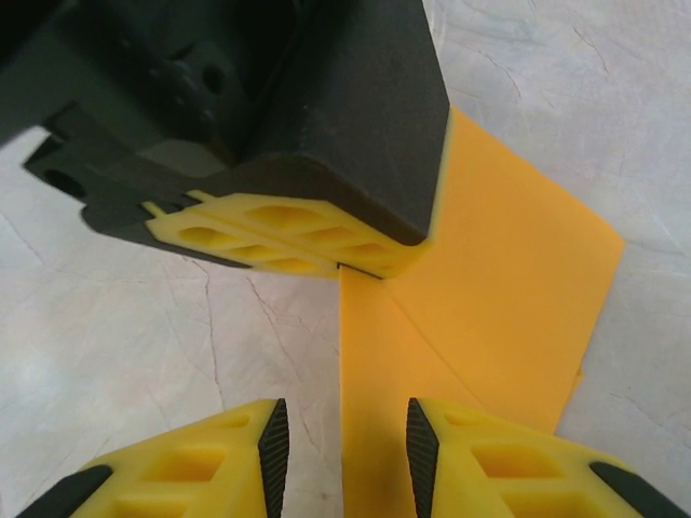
Q1. What depth does the camera see the surface at column 454, row 356 at, in centimeters? Digits only.
A1. 12.5

Q2. So how far is the surface at column 680, row 200 from the surface at column 249, row 292, in centimeters? Digits only.
A2. 18.3

Q3. I'd like to know the distance between the surface at column 256, row 321 and the surface at column 50, row 329. Answer in centimeters. Digits only.
A3. 7.8

